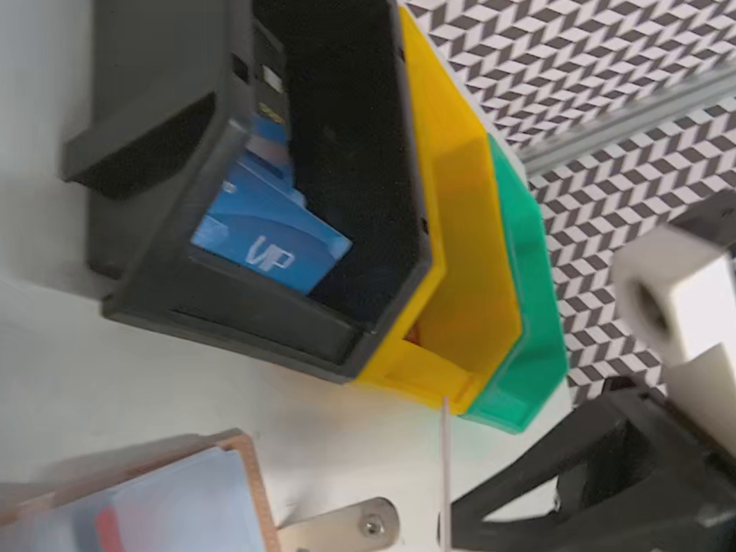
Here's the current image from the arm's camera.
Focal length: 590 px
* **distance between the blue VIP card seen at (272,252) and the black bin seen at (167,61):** 73 mm
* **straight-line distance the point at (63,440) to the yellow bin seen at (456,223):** 285 mm
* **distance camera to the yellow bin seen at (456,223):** 408 mm
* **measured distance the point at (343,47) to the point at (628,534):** 257 mm
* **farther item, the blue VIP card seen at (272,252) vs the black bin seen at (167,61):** The blue VIP card
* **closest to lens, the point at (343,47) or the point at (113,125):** The point at (113,125)
